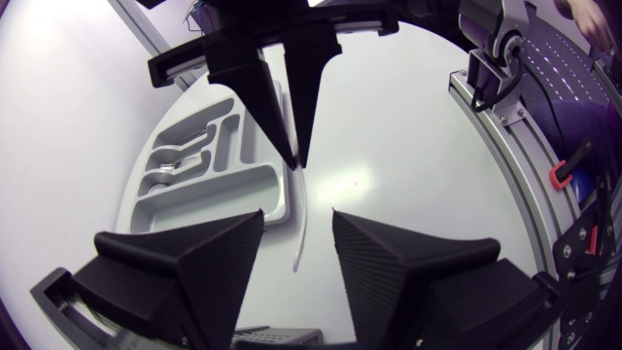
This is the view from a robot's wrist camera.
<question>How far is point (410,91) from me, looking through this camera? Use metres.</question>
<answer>0.317 metres</answer>
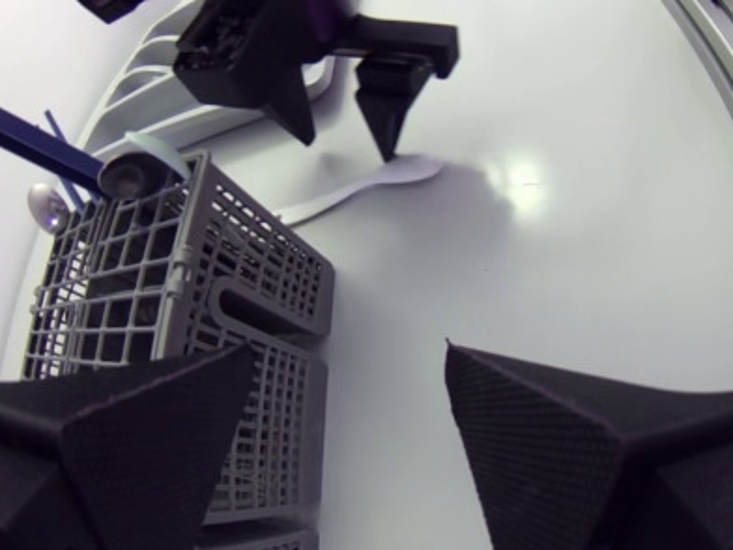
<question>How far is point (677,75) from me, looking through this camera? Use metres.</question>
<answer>0.200 metres</answer>
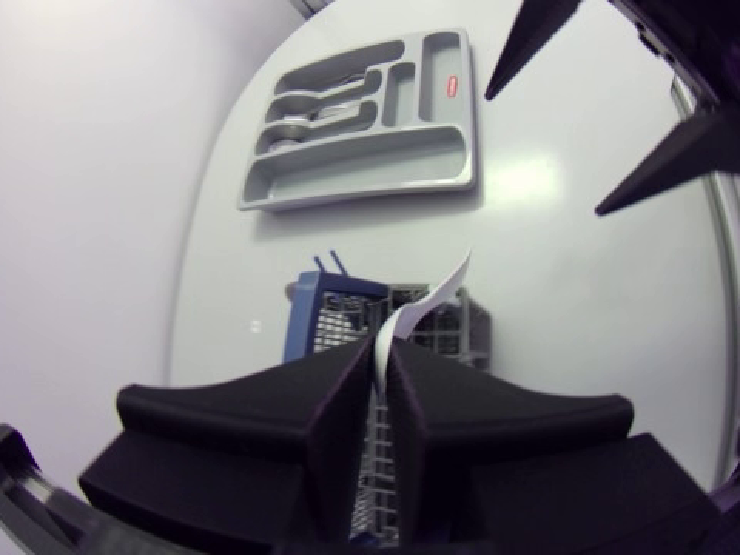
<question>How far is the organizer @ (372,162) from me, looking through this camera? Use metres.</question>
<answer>0.469 metres</answer>
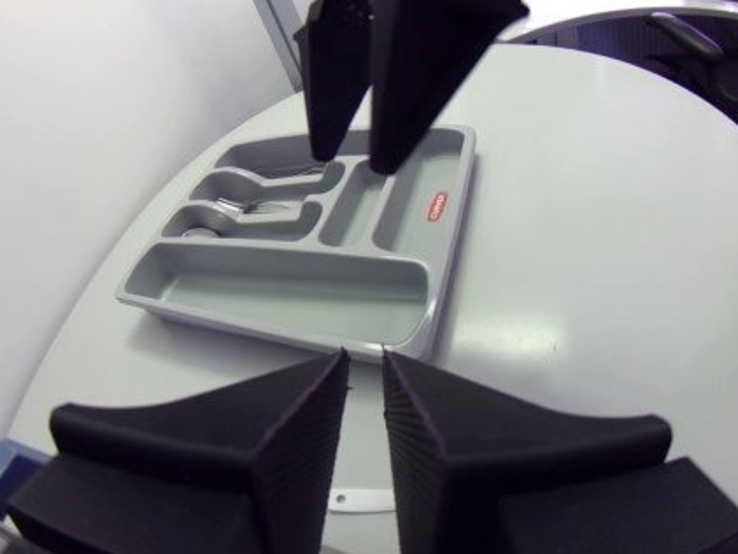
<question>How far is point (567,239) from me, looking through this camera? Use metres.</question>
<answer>0.312 metres</answer>
